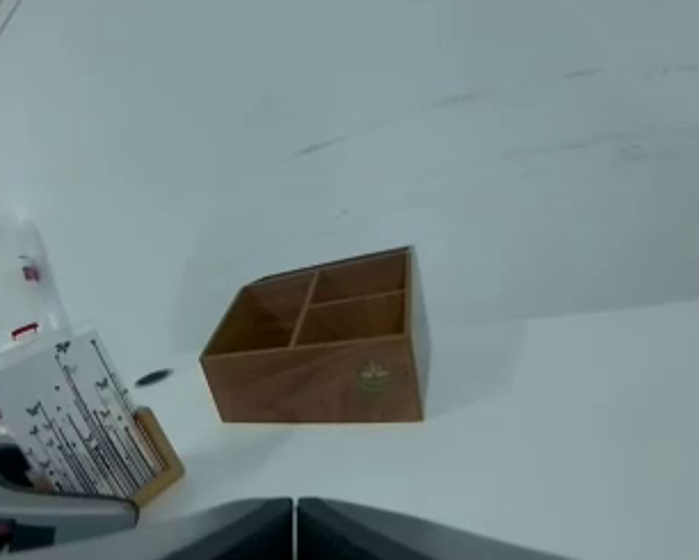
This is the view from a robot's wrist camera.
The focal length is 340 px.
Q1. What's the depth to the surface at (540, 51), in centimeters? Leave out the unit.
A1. 49.1

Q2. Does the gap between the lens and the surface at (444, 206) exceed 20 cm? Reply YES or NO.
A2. YES

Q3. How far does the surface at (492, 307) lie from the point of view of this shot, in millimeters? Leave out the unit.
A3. 601

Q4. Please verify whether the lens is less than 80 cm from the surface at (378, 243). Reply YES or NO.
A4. YES

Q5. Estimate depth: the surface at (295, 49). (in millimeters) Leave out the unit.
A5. 599

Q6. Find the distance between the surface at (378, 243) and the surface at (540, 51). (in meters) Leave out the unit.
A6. 0.421

